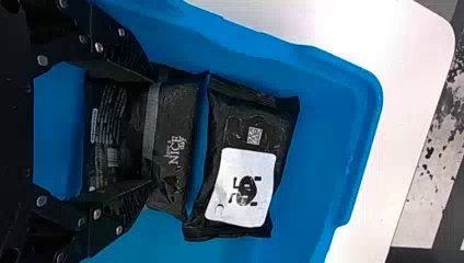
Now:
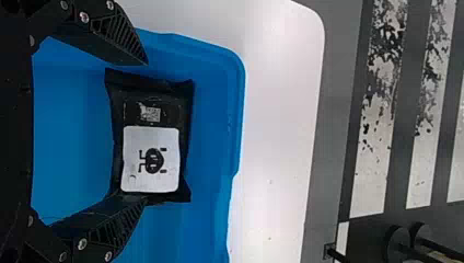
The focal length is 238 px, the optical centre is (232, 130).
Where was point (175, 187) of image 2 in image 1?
[261, 223]
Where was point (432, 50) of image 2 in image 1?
out of view
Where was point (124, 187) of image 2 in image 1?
[208, 215]
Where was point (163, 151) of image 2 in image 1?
[257, 181]
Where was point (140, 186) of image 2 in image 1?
[225, 217]
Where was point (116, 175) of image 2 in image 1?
[202, 200]
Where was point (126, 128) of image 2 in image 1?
[225, 150]
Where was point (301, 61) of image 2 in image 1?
[418, 84]
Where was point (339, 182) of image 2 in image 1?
hidden
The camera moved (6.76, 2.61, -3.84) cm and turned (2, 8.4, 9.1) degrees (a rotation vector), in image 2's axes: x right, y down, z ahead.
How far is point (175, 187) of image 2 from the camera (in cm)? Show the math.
Same point in image 1: (261, 223)
Lens distortion: small
Corrected for the turn = (261, 223) rotated by (-2, -8.4, -9.1) degrees = (241, 229)
Disparity in x = 241 − 175 = 66 px
Pixels from centre = 241 − 232 = 9 px
Depth = (focal length × move right − pixels from centre × move ahead) / disparity = (238 × 6.76 − 9 × (-3.84)) / 66 = (1608.88 − (-34.56)) / 66 = 1643.44 / 66 = 24.9 cm
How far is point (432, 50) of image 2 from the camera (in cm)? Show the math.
Same point in image 1: out of view, so can't triangulate
Depth by eye ≈ 196.3 cm
